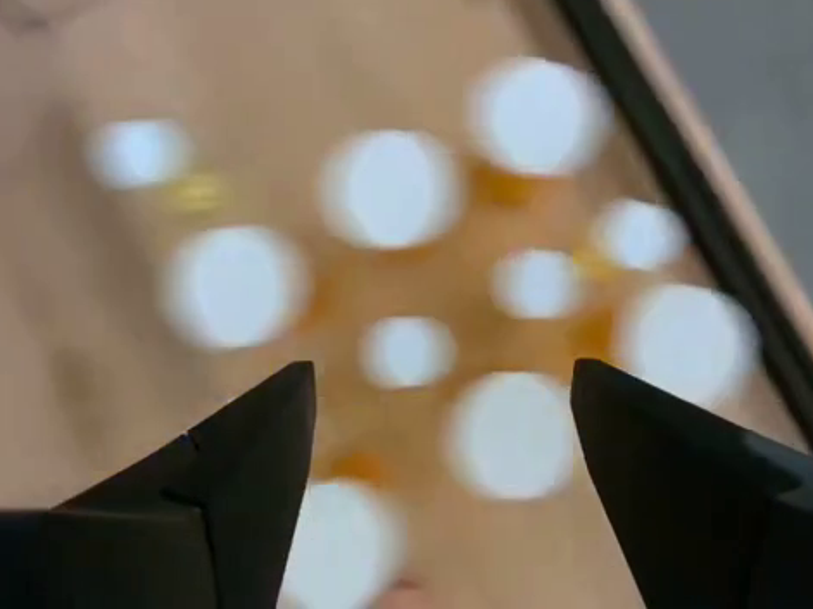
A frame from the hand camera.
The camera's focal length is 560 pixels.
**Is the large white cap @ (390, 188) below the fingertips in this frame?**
no

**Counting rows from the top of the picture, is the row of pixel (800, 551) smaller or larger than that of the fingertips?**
larger

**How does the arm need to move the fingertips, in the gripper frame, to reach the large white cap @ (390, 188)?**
left 1.7 centimeters, up 2.1 centimeters, forward 11.0 centimeters

